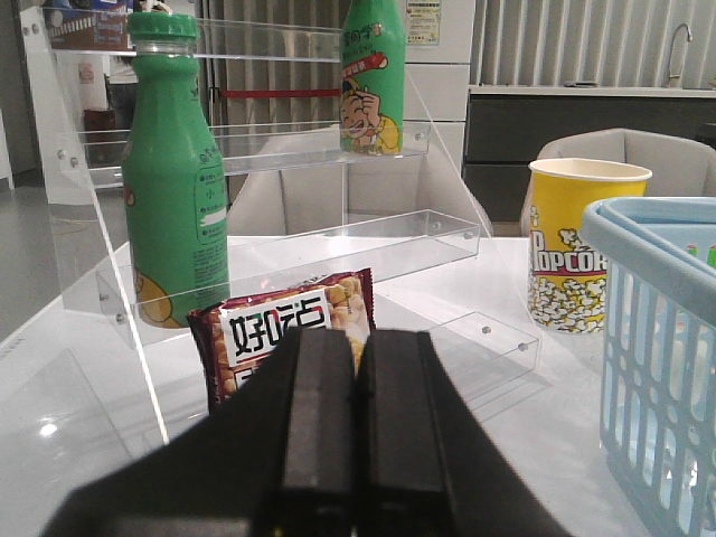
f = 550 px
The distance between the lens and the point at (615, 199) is 393 millimetres.
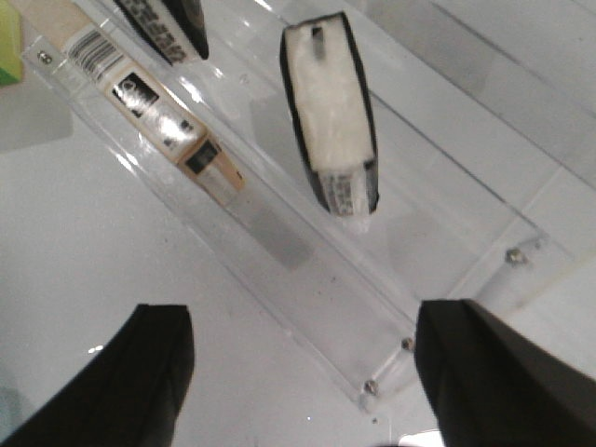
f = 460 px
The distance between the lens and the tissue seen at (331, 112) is 152 millimetres.
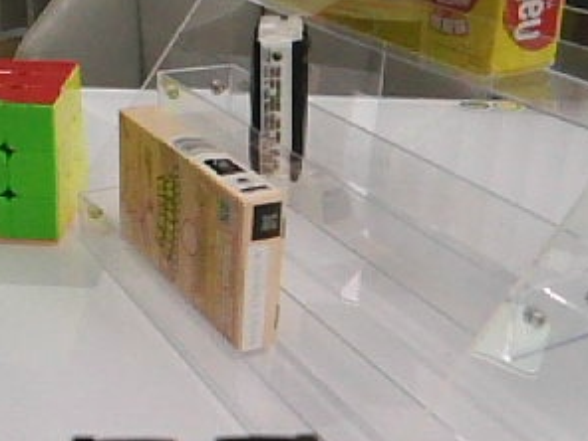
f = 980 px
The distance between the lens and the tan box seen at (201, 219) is 510 millimetres.
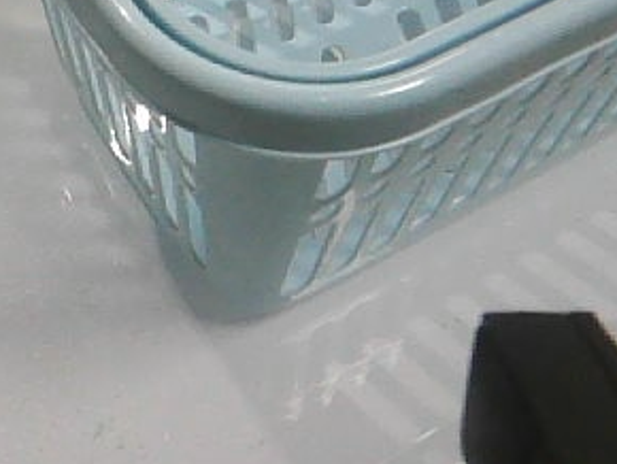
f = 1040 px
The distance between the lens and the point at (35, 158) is 435 millimetres.
